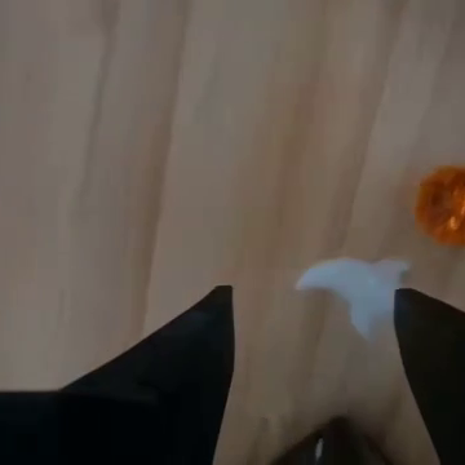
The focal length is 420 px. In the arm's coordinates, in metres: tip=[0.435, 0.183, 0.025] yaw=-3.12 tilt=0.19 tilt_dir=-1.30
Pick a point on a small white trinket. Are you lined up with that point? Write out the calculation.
Small white trinket: pixel (353, 284)
Going straight down, the gripper lands at: (324, 286)
Error right in the image ≈ 0.009 m
Error up in the image ≈ 0.000 m
Image right, in the arm's axes = (cos(yaw), sin(yaw)) = (cos(-3.12), sin(-3.12)) = (-1.000, -0.022)
Image up, in the arm's axes = (-sin(yaw), cos(yaw)) = (0.022, -1.000)
Move = error right × image right + error up × image up = 0.009 × (-1.000, -0.022) + 0.000 × (0.022, -1.000) = (-0.009, 0.000) m
Target = tip + move = (0.435, 0.183) + (-0.009, 0.000) = (0.426, 0.183) m
Length of the move = √((-0.009)² + 0.000²) = 0.009 m
Lined up (within 0.02 m)? 0.009 < 0.02, so yes
